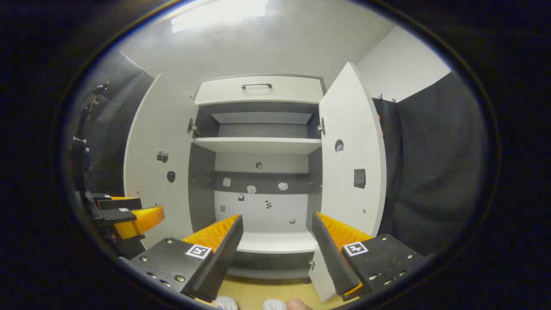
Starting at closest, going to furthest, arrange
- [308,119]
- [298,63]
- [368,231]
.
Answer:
[368,231], [308,119], [298,63]

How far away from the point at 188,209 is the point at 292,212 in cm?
48.9

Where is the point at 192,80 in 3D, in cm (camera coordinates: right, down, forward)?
(-137.3, -144.6, 161.7)

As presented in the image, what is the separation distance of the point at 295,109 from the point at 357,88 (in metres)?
0.30

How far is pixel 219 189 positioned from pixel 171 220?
15.51 inches

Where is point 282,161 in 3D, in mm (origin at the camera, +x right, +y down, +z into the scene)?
(35, 19, 701)

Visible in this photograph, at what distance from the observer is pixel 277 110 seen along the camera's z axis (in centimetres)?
50.3

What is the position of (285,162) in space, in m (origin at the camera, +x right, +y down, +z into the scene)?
(0.050, 0.024, 0.700)

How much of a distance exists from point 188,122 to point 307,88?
44.1 centimetres

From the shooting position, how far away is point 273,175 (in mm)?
689

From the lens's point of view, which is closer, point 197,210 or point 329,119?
point 329,119

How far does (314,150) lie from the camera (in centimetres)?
55.7

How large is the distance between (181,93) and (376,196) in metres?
0.55

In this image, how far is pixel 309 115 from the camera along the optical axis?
55.7 cm

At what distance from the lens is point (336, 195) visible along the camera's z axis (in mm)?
313

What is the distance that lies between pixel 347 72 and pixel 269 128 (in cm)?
52.4

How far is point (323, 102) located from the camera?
39.2 centimetres

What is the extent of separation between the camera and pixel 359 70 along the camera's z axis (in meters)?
1.39

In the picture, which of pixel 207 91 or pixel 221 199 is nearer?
pixel 207 91

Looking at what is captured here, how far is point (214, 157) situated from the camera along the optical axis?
67.4 centimetres

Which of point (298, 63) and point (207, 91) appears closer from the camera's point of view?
point (207, 91)

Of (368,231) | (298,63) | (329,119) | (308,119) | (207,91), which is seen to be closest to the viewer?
(368,231)

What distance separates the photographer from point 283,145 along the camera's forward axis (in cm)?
48.7
